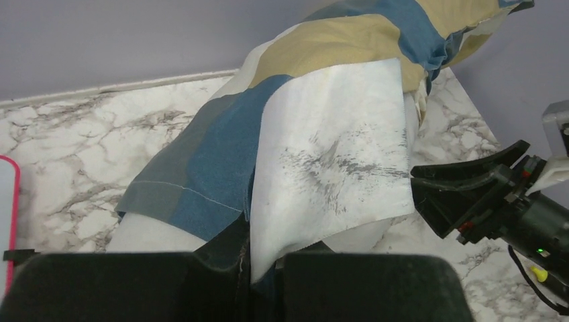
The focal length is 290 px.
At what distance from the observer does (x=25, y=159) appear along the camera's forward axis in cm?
47.7

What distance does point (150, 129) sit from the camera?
0.537m

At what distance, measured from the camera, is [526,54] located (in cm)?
60.1

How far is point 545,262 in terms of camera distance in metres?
0.258

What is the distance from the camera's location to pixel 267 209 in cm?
8.4

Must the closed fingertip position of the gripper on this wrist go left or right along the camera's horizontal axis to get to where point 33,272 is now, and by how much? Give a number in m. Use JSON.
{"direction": "left", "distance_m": 0.021}

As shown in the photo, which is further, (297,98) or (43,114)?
(43,114)

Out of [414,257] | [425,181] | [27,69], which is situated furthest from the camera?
[27,69]

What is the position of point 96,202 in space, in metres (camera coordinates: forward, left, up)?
(0.469, 0.310, -0.063)

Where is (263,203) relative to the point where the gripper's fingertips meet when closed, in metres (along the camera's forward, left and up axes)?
(-0.064, 0.000, 0.007)

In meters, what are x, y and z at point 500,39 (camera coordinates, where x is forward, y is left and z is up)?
(0.644, -0.478, 0.280)

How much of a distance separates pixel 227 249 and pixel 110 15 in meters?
0.508

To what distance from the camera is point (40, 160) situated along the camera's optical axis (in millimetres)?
481

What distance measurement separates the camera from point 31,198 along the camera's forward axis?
0.455 meters

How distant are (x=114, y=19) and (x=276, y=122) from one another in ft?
1.620

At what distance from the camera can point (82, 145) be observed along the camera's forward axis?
1.650 feet

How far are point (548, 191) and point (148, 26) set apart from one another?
33.34 inches

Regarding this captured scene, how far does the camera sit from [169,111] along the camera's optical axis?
0.559 meters

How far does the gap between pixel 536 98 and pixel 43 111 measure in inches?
38.01

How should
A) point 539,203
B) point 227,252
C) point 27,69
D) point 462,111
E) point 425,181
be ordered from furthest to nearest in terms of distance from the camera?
1. point 462,111
2. point 27,69
3. point 425,181
4. point 539,203
5. point 227,252

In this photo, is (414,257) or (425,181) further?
(425,181)

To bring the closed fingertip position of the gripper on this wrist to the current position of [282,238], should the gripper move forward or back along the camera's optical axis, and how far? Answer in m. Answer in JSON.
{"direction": "back", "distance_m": 0.064}

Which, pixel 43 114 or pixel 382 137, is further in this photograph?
pixel 43 114

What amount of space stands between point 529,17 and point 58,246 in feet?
3.114

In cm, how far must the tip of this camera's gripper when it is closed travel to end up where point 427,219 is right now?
25.0

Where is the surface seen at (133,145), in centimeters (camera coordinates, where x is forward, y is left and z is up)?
(51.8, 27.7, 3.3)

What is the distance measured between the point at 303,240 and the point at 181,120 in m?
0.524
